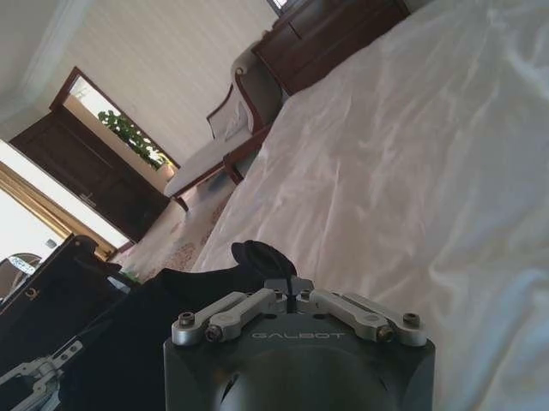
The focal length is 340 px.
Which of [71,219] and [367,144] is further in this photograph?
[71,219]

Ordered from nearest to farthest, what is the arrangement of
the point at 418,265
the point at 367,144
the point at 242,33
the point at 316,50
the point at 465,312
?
the point at 465,312 → the point at 418,265 → the point at 367,144 → the point at 316,50 → the point at 242,33

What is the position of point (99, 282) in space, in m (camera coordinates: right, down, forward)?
(-1.619, 0.708, 3.144)

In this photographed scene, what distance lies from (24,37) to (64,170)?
5.026 ft

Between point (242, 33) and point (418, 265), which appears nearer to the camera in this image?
point (418, 265)

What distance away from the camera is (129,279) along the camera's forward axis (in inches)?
133.78

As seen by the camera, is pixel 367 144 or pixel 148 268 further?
pixel 148 268

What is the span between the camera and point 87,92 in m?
4.374

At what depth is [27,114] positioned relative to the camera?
4.249m

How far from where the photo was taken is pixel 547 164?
0.406 metres

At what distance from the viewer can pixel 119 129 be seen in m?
5.269

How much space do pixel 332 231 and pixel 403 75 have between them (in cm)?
54.1

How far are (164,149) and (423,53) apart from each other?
3.924m

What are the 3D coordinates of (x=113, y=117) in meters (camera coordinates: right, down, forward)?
(-2.412, -1.398, 5.121)

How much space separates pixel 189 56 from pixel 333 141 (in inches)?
123.94

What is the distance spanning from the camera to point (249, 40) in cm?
322.3

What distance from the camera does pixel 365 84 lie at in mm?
1011

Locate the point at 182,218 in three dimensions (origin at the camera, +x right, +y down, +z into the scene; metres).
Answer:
(-1.021, 0.122, 3.882)

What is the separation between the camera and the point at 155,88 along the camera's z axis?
12.513 feet

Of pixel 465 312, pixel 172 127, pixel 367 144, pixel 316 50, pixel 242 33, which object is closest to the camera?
pixel 465 312

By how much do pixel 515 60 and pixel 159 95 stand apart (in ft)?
12.594

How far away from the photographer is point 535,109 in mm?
477

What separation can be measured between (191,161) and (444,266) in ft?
12.024
